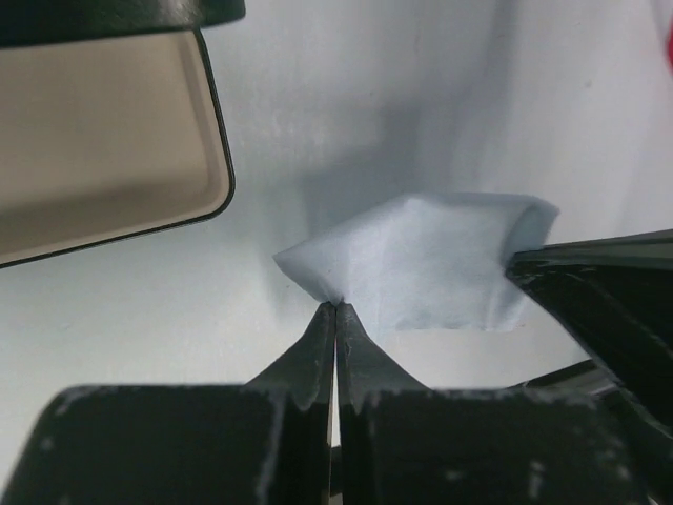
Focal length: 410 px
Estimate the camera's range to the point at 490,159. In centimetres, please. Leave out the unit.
21.1

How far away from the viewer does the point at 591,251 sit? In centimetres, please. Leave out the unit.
14.9

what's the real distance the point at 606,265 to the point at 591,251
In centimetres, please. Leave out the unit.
0.7

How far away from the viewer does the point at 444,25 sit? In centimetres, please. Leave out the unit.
17.3

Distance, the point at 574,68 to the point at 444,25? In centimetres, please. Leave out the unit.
8.6

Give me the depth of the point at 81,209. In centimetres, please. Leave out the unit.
14.4

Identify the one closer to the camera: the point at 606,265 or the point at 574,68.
point at 606,265

